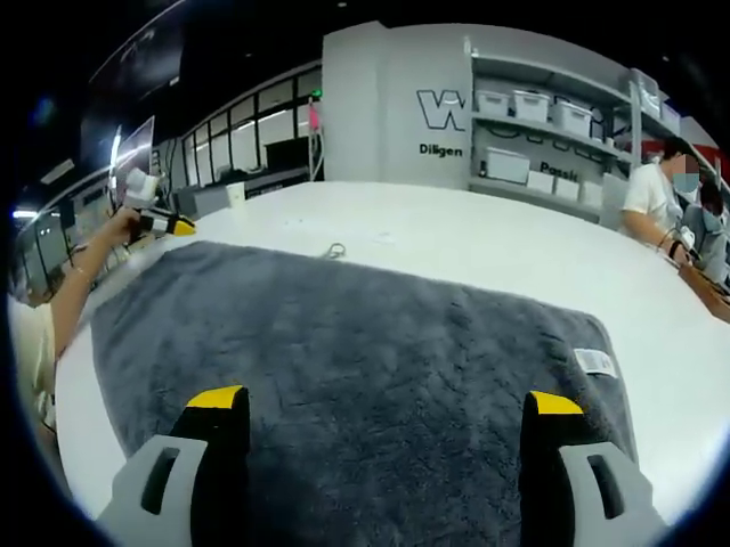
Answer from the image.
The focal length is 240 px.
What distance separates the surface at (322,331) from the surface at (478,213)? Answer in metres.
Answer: Approx. 0.502 metres.
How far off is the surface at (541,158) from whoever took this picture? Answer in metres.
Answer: Approx. 1.786 metres.
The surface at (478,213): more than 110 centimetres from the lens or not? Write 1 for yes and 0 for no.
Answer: 0
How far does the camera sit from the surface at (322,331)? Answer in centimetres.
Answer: Approx. 20.0 centimetres.
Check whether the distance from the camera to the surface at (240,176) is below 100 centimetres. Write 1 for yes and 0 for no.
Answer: 0
